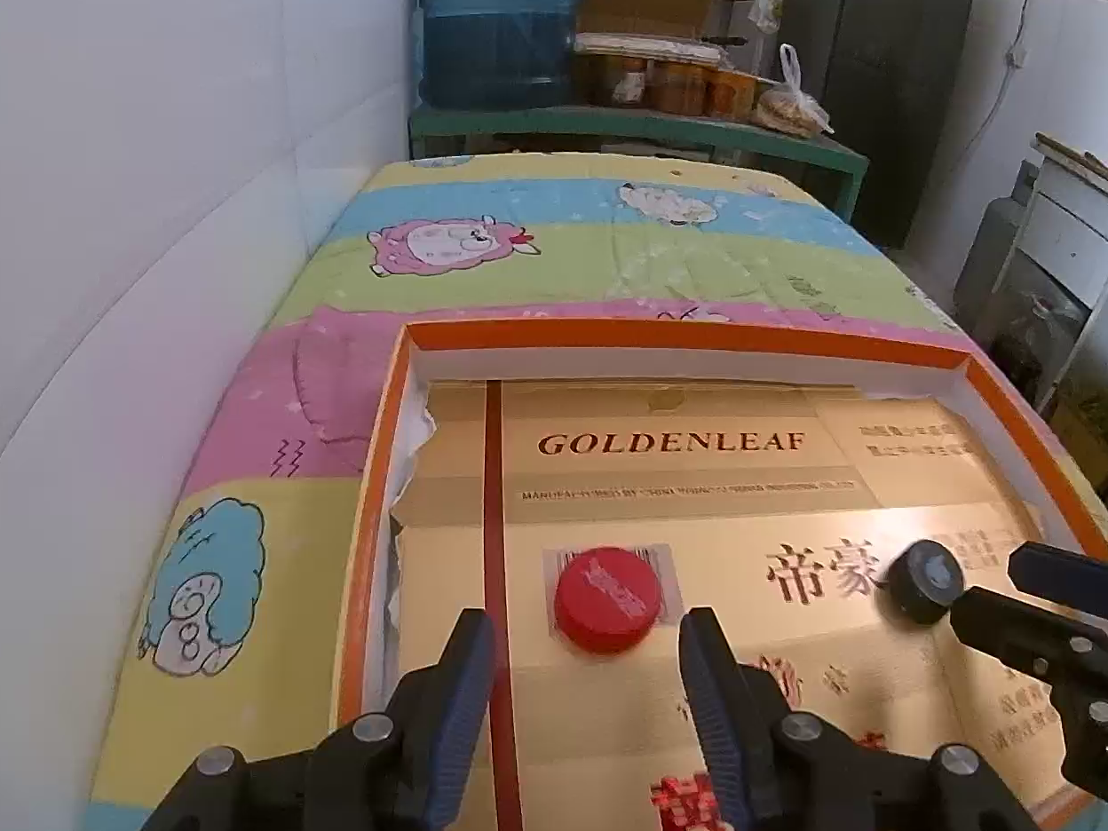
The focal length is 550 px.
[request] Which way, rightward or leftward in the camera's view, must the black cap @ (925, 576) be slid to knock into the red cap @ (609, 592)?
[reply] leftward
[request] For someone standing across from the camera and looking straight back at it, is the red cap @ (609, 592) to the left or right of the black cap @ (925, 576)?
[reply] right
